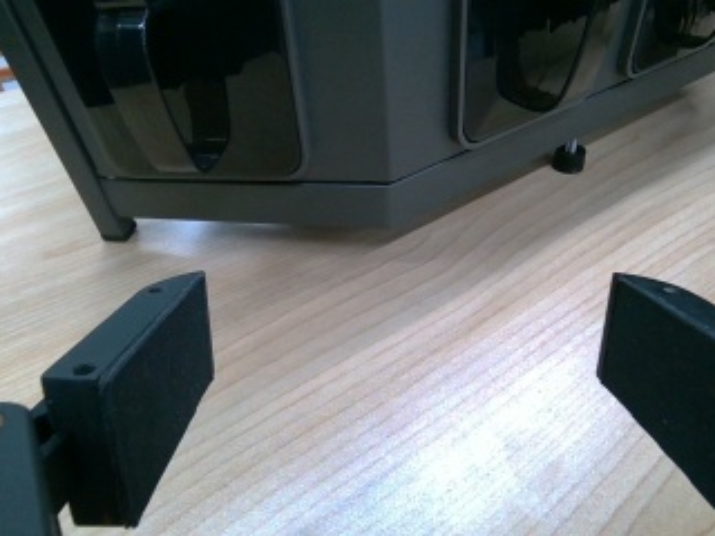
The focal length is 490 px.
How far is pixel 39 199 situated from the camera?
234mm

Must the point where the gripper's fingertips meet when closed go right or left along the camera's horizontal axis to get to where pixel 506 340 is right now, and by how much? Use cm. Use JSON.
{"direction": "right", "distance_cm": 3.7}

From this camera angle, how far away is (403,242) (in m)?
0.194

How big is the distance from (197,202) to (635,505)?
6.52 inches

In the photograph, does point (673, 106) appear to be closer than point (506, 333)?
No

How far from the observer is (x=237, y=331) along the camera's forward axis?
6.42 inches

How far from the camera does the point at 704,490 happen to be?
6.8 cm

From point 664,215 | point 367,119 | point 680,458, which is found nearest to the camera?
point 680,458

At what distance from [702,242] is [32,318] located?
0.252 metres

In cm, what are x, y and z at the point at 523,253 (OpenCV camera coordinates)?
(6.4, -0.6, 18.5)

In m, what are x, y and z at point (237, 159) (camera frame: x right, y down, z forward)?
(-0.040, -0.036, 0.163)

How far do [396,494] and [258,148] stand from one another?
0.365ft

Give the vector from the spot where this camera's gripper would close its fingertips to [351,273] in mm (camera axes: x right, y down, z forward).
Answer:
(-13, -5, 68)

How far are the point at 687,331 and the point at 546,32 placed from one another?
11.7cm

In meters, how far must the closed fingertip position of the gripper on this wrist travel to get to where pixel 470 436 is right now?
0.046

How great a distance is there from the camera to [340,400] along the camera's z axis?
14.2cm

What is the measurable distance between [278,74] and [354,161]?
36mm

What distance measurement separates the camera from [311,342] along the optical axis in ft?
0.519

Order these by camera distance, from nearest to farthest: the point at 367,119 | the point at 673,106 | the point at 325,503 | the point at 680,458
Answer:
the point at 680,458, the point at 325,503, the point at 367,119, the point at 673,106

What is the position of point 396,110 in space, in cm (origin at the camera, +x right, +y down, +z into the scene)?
(1.2, -4.9, 15.0)

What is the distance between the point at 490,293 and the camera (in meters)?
0.171

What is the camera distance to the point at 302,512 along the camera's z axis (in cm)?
11.8

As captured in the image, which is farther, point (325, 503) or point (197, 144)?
point (197, 144)

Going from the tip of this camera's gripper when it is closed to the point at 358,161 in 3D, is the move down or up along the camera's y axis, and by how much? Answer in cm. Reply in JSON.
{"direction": "up", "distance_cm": 4.2}

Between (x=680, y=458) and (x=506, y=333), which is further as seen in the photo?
(x=506, y=333)

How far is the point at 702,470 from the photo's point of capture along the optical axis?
69 mm
